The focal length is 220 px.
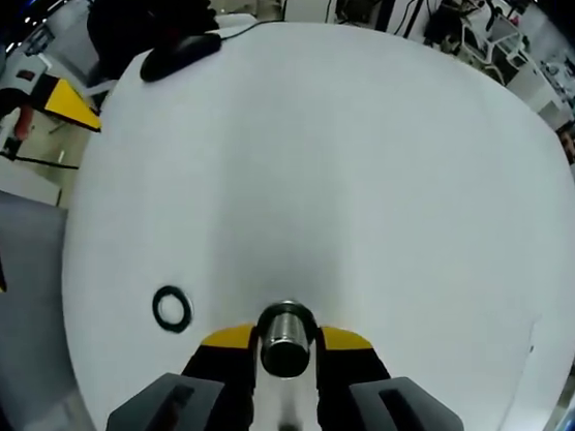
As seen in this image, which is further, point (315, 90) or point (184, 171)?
point (315, 90)

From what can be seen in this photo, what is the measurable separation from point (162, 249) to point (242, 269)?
6.4 cm

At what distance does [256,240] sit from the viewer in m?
0.145

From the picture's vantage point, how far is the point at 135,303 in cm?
13.2

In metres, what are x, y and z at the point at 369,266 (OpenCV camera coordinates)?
(0.056, 0.034, 0.140)

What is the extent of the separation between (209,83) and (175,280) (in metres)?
0.192

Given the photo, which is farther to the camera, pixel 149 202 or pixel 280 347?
pixel 149 202

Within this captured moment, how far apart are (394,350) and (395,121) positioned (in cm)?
19.2

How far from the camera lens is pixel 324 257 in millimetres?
142

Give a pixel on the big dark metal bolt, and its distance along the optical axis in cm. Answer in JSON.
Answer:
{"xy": [286, 331], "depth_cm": 8.5}

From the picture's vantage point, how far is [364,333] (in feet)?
0.417

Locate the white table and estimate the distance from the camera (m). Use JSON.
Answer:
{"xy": [374, 166], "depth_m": 0.159}

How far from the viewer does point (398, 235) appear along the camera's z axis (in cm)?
14.5

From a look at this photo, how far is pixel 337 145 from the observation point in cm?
16.4

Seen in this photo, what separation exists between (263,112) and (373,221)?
12.6 centimetres

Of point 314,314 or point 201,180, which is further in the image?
point 201,180

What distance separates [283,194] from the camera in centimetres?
15.3

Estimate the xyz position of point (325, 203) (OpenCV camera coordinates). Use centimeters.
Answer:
(2.6, -0.9, 15.2)

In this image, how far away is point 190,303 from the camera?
13.3cm
